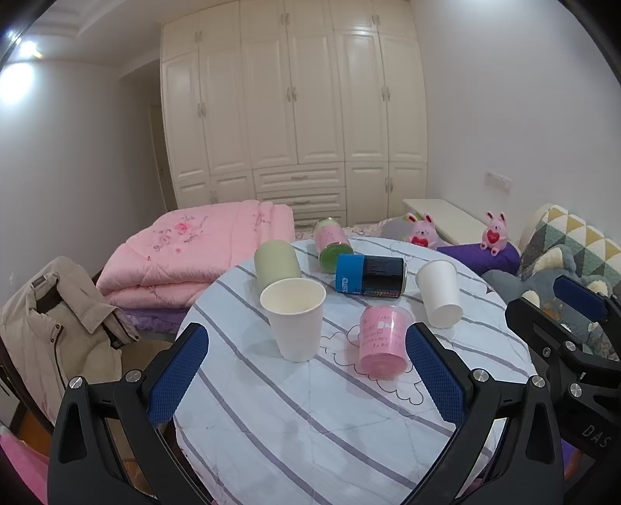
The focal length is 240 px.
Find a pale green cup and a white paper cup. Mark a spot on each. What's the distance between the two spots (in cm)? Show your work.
Pale green cup: pixel (274, 256), depth ≈ 38.6 cm
White paper cup: pixel (292, 302), depth ≈ 28.9 cm
Difference across the image ≈ 6.4 cm
Depth difference = 38.6 - 28.9 = 9.7 cm
Straight-line distance = √(difference across the image² + depth difference²) = √(6.4² + 9.7²) = 11.6 cm
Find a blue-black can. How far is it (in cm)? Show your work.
Position in the image: (367, 276)
Edges: (335, 273), (406, 278)
Span in the image = √((406 - 335)² + (278 - 273)²) = 71 px
Real span ≈ 11.0 cm
Depth = focal length × real span / span in the image = 240 × 11.0 / 71 = 37.2 cm
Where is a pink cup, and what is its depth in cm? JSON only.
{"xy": [382, 358], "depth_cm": 22.1}
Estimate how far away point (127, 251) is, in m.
0.902
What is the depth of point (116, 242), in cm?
214.9
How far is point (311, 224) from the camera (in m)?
2.152
